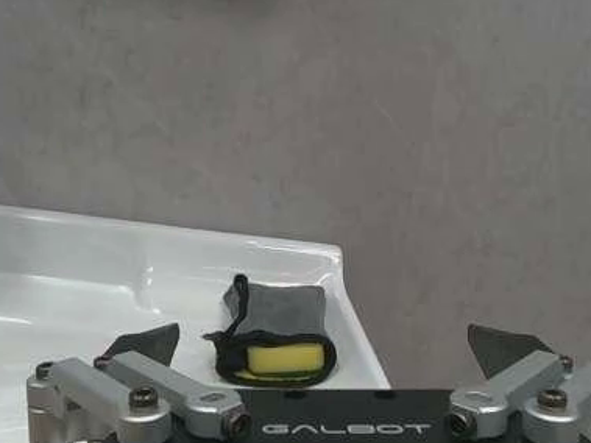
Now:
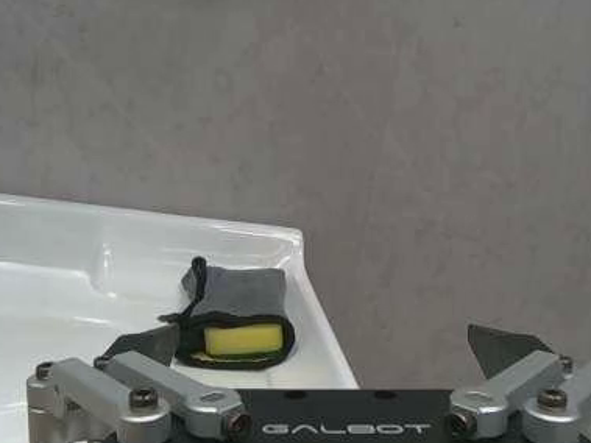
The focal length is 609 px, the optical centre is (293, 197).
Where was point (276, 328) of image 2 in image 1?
[318, 347]
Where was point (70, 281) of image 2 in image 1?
[116, 297]
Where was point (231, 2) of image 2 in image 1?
[272, 24]
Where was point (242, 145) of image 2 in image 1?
[282, 164]
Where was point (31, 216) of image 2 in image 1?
[79, 233]
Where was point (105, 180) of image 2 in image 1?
[149, 197]
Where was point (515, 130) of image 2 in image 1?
[555, 146]
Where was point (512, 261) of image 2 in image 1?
[551, 277]
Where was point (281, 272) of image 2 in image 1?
[321, 289]
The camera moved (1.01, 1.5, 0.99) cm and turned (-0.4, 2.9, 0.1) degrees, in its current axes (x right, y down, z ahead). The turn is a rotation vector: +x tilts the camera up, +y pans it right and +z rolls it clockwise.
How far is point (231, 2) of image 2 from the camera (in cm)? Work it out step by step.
Same point in image 1: (272, 24)
Lens distortion: small
Corrected for the turn = (272, 24) rotated by (0.4, -2.9, -0.1) degrees = (241, 19)
Parallax in y = 19 - 2 = 17 px
Pixels from centre = 19 - 197 = -178 px
Depth = (focal length · move down - pixels from centre · move ahead) / parallax = (609 · 1.5 - (-178) · 0.99) / 17 = (913.5 - (-176.22)) / 17 = 1089.72 / 17 = 64.1 cm
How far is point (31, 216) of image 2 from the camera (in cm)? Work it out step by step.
Same point in image 1: (79, 233)
Lens distortion: small
Corrected for the turn = (79, 233) rotated by (0.4, -2.9, -0.1) degrees = (44, 230)
Parallax in y = 230 - 216 = 14 px
Pixels from centre = 230 - 197 = 33 px
Depth = (focal length · move down - pixels from centre · move ahead) / parallax = (609 · 1.5 - 33 · 0.99) / 14 = (913.5 - 32.67) / 14 = 880.83 / 14 = 62.9 cm
